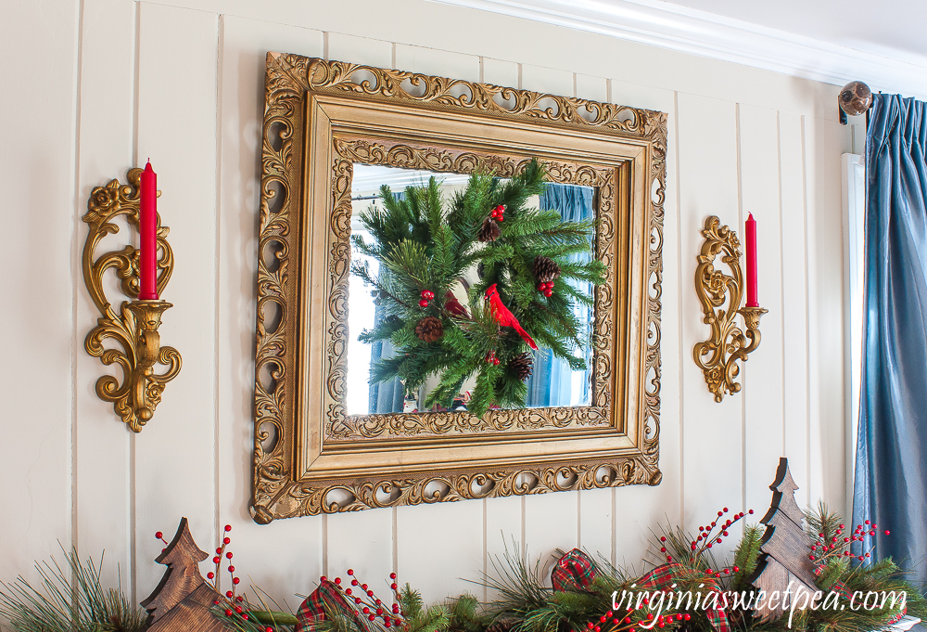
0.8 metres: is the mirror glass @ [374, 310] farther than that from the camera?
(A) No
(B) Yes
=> (B) Yes
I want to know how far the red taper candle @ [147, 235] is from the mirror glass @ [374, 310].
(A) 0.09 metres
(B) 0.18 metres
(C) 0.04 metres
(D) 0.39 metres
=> (D) 0.39 metres
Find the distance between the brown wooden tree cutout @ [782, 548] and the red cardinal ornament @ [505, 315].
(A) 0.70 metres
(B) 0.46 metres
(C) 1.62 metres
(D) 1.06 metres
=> (A) 0.70 metres
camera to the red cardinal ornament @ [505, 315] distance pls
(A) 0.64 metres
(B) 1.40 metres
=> (B) 1.40 metres
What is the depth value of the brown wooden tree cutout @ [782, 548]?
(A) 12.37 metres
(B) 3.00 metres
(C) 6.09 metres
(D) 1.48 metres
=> (D) 1.48 metres
